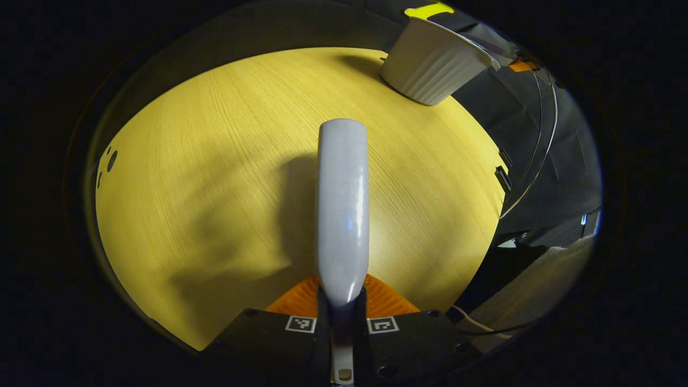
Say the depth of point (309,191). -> 16.4 centimeters.
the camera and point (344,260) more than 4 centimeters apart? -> Yes.
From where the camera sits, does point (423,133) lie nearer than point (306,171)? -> No.
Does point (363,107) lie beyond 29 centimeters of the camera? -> No.
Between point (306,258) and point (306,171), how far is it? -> 9.6 centimeters.
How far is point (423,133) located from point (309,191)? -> 19.5 centimeters.
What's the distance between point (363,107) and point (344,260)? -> 21.8 centimeters.
